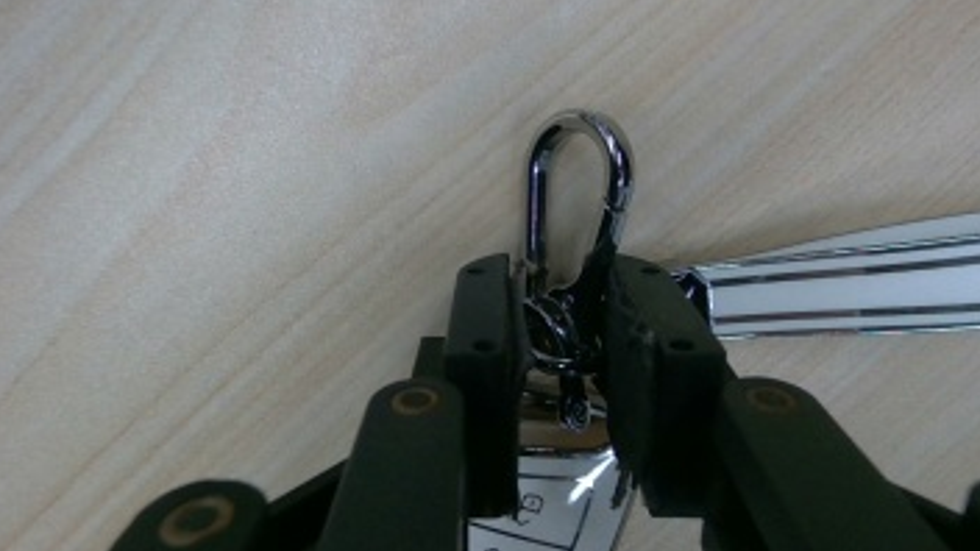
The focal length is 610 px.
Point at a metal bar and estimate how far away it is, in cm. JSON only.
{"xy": [897, 268], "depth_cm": 11.5}
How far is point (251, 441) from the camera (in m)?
0.114
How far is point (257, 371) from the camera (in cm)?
11.1
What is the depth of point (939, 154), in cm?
11.6
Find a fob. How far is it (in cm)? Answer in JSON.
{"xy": [541, 524], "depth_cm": 8.8}
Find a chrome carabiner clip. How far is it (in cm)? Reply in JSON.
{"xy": [577, 201], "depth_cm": 11.1}
